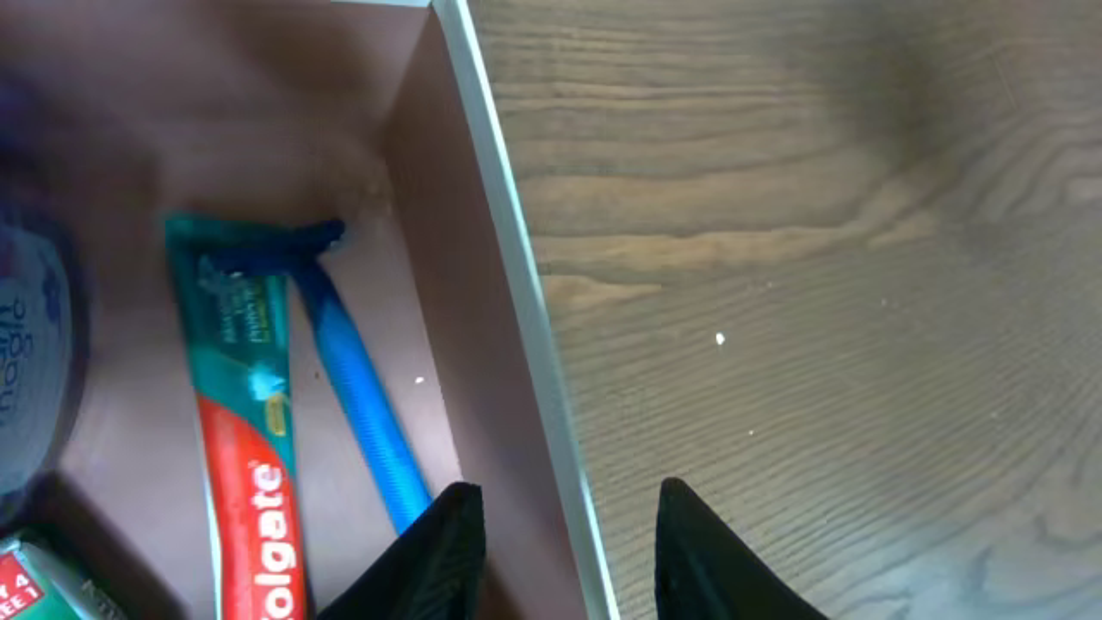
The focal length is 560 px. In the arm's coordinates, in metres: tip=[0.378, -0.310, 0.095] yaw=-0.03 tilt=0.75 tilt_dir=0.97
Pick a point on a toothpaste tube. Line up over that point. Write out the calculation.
Toothpaste tube: at (231, 307)
Spot straight below the gripper: (414, 454)
Gap right in the picture ≈ -0.055 m
Gap up in the picture ≈ 0.043 m
Picture right, in the arm's axes = (cos(yaw), sin(yaw)) = (cos(-0.03), sin(-0.03)) = (1.000, -0.030)
Picture up, in the arm's axes = (-sin(yaw), cos(yaw)) = (0.030, 1.000)
Move = gap right × picture right + gap up × picture up = -0.055 × (1.000, -0.030) + 0.043 × (0.030, 1.000) = (-0.054, 0.045) m
Goal = tip + move = (0.378, -0.310) + (-0.054, 0.045) = (0.324, -0.265) m
Length of the move = √((-0.054)² + 0.045²) = 0.070 m
Already lined up (within 0.02 m)? 0.070 ≥ 0.02, so no
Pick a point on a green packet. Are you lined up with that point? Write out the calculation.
Green packet: at (47, 593)
Spot straight below the gripper: (414, 454)
Gap right in the picture ≈ -0.084 m
Gap up in the picture ≈ -0.026 m
Picture right, in the arm's axes = (cos(yaw), sin(yaw)) = (cos(-0.03), sin(-0.03)) = (1.000, -0.030)
Picture up, in the arm's axes = (-sin(yaw), cos(yaw)) = (0.030, 1.000)
Move = gap right × picture right + gap up × picture up = -0.084 × (1.000, -0.030) + (-0.026) × (0.030, 1.000) = (-0.085, -0.023) m
Goal = tip + move = (0.378, -0.310) + (-0.085, -0.023) = (0.293, -0.333) m
Length of the move = √((-0.085)² + (-0.023)²) = 0.088 m
Lined up (within 0.02 m)? 0.088 ≥ 0.02, so no
